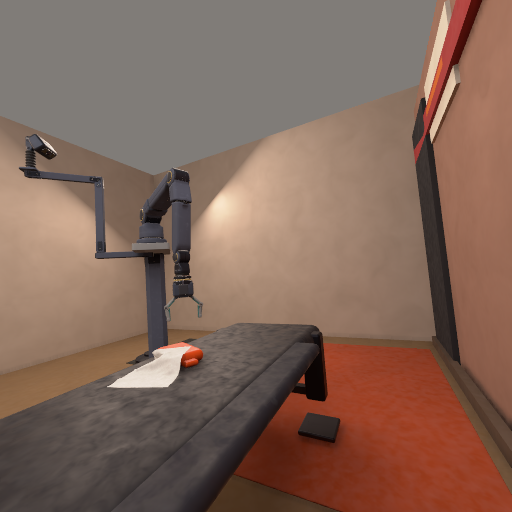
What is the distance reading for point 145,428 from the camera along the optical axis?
1.742ft

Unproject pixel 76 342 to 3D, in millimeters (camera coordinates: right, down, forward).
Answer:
(-2239, 1079, 3099)

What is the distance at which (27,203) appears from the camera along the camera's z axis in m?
2.796

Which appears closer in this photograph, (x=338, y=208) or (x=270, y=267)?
(x=338, y=208)

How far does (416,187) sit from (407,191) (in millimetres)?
88

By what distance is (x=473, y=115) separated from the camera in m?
1.140

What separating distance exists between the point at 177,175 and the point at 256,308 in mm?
2753

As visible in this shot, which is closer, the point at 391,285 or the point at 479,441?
the point at 479,441

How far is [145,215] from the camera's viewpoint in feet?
3.699

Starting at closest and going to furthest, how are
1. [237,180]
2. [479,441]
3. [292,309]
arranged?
[479,441]
[292,309]
[237,180]

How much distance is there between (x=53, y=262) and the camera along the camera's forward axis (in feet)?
9.721

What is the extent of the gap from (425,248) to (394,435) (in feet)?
6.609

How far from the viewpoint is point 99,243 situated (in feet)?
3.705

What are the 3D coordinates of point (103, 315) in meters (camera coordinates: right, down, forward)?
(-2.102, 0.820, 3.425)

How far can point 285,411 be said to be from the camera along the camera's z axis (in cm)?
145.0

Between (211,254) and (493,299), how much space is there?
3223mm

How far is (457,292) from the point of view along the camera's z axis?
66.60 inches

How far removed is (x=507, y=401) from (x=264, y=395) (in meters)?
1.228

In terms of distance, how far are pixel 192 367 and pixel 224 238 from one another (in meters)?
2.934

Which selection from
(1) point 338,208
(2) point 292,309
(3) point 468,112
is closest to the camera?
(3) point 468,112

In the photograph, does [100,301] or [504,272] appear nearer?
[504,272]

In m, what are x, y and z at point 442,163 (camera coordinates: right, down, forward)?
(1.288, -0.639, 1.716)

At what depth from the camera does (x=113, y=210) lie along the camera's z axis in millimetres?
3704
